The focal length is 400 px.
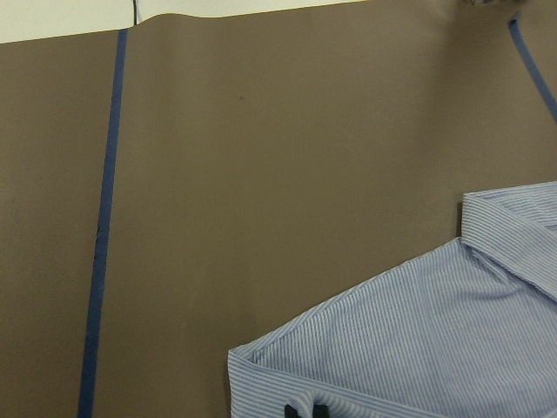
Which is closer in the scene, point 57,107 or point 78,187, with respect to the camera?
point 78,187

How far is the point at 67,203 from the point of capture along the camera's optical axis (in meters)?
0.339

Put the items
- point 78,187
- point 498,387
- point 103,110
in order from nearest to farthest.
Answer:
point 498,387 < point 78,187 < point 103,110

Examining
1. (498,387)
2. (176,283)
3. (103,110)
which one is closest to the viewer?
(498,387)

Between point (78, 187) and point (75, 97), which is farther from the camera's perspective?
point (75, 97)

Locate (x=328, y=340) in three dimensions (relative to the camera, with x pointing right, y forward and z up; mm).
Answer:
(34, 276, -88)

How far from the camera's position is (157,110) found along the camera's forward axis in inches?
14.91

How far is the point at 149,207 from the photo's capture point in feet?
1.087

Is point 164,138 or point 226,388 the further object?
point 164,138

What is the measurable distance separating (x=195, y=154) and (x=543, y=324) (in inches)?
11.55

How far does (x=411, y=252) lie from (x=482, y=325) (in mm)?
68

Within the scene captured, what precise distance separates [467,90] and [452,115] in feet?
0.113

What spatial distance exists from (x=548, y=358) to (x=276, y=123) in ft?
0.887

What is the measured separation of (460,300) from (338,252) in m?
0.091

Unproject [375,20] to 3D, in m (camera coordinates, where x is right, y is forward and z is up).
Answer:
(0.100, 0.418, 0.197)

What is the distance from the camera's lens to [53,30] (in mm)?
597

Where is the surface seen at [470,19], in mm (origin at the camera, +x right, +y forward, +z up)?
(195, 410, 195)

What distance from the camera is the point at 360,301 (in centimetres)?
28.7

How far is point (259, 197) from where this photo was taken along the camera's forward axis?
1.086 ft

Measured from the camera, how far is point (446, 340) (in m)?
0.272

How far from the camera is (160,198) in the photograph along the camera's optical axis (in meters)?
0.335

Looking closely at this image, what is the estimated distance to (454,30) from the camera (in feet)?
1.332

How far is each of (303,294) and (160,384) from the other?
0.373ft
